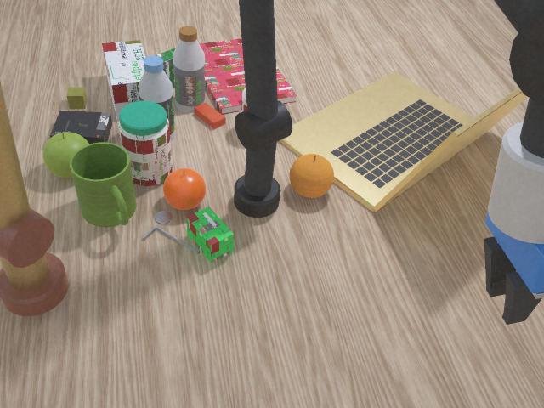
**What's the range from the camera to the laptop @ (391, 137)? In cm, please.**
97.1cm.

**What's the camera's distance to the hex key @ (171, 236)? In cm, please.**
78.0cm.

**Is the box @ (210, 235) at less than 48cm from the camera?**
No.

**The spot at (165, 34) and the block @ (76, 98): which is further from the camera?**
The spot at (165, 34).

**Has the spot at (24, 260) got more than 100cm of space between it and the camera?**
No.

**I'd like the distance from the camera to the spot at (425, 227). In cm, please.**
84.2cm.

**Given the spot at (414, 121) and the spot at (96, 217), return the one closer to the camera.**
The spot at (96, 217).

